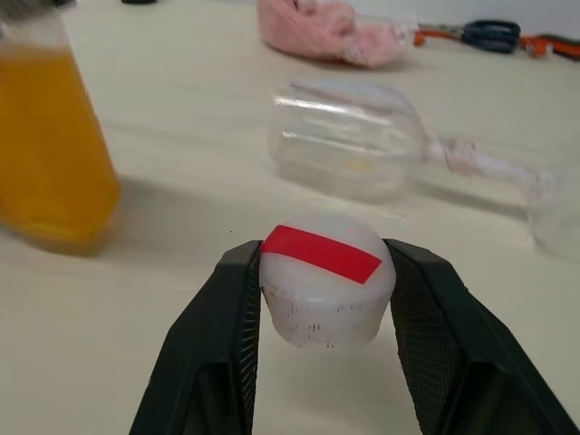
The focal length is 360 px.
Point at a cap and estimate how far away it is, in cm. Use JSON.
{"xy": [324, 277], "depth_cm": 8.1}
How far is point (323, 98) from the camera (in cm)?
22.9
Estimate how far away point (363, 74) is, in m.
0.414
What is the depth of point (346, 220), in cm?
9.6
